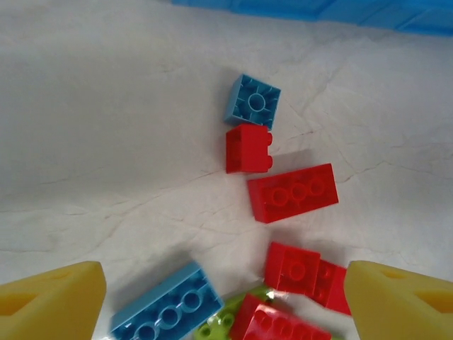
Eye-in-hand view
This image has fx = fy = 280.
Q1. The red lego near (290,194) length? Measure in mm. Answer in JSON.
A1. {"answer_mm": 66}

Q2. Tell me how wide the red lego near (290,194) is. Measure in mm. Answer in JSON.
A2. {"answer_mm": 31}

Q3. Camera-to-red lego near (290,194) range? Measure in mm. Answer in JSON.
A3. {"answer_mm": 201}

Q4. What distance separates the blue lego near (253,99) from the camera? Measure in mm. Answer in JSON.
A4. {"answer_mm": 200}

